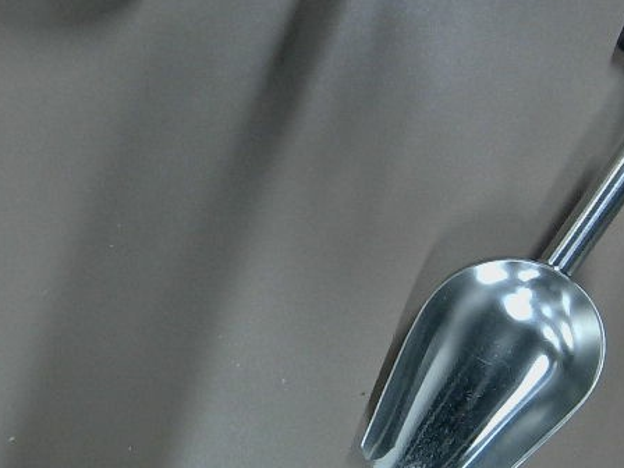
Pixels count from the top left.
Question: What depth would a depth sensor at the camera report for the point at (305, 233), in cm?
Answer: 36.1 centimetres

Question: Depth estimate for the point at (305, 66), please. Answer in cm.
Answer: 36.4 centimetres

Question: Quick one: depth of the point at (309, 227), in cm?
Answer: 36.2 centimetres

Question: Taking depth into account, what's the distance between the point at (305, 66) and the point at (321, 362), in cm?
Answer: 16.6 centimetres

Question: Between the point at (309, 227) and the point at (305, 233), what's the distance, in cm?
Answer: 0.4 centimetres

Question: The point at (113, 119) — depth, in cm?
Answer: 35.9 centimetres

